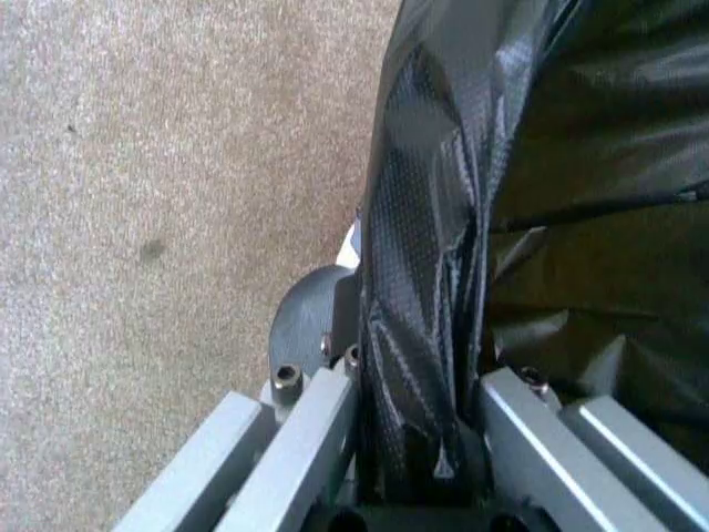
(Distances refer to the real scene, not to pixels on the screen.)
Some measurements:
Point (490, 119) lies at a distance from point (109, 140) of about 29.8 cm.
The straight-line distance between point (109, 459) and point (254, 259) is 15.3 cm.
Checking point (109, 459) against point (490, 119), the one with less depth is point (490, 119).
The segment joining point (142, 473) and point (59, 122) has a length of 20.7 cm.
Relative to the camera, point (109, 140) sits at a depth of 27.5 cm.
Point (59, 122) sits 26.5 cm from the camera.
The depth of point (254, 259) is 30.2 cm.
Measured from the camera, point (293, 258) is 31.2 cm away.
